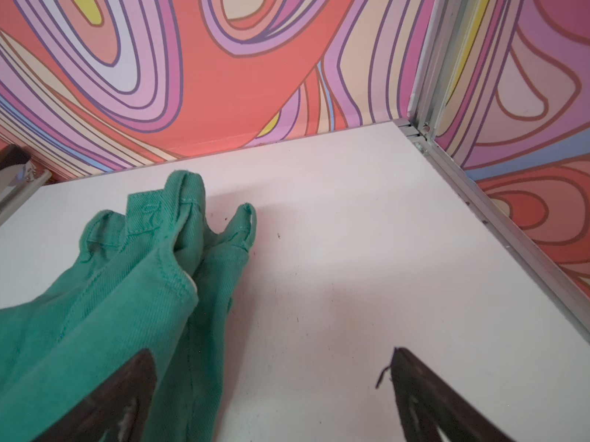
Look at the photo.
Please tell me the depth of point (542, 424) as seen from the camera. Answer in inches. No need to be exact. About 6 inches from the camera.
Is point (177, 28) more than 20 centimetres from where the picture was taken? Yes
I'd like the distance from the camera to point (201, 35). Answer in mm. Roughly 330 millimetres from the viewpoint.
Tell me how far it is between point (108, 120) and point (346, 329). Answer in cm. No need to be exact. ~45 centimetres
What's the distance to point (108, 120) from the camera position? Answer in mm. The camera is 379 millimetres from point (108, 120).
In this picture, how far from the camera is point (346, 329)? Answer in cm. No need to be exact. It's about 21 centimetres away.
